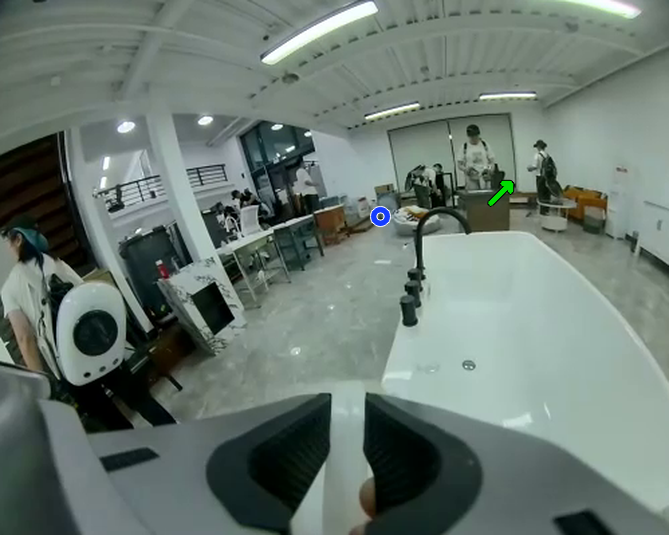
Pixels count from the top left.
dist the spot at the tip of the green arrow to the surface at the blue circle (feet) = 12
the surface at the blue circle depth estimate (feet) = 19
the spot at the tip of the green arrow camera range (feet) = 13
